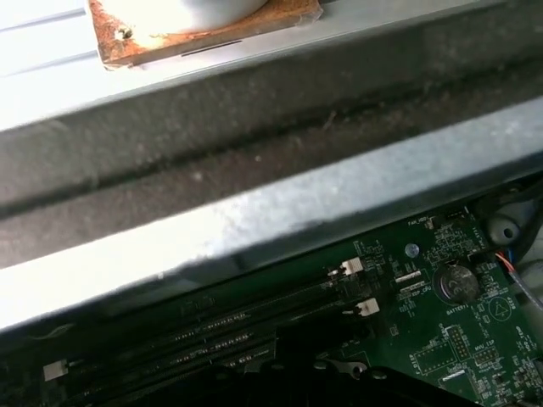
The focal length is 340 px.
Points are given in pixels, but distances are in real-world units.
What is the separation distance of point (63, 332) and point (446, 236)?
205 millimetres

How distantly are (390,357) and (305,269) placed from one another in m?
0.061

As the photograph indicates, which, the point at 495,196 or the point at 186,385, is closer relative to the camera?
the point at 186,385

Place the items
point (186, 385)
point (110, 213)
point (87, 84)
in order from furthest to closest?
point (87, 84) → point (186, 385) → point (110, 213)

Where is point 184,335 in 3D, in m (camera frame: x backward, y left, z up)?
(-0.166, 0.044, -0.064)

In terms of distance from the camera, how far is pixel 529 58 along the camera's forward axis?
0.038m

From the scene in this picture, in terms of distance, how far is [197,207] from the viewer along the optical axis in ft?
0.107

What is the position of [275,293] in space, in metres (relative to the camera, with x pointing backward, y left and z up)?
(-0.174, -0.002, -0.045)

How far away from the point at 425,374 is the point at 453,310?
1.42 inches

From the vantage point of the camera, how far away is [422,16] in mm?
250

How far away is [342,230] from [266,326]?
2.42 inches

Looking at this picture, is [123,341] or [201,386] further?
[123,341]

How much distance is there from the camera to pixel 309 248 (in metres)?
0.176

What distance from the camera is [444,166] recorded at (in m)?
0.035

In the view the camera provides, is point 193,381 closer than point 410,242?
Yes

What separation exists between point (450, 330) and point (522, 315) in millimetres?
42

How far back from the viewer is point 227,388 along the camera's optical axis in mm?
93

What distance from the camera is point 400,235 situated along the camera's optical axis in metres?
0.187

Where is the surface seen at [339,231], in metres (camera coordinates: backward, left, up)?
(-0.167, -0.034, -0.012)

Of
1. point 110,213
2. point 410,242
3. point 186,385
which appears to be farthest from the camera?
point 410,242

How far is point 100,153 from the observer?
32 millimetres

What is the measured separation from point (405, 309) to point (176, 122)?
0.175 metres

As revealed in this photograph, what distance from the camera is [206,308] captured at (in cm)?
17.1
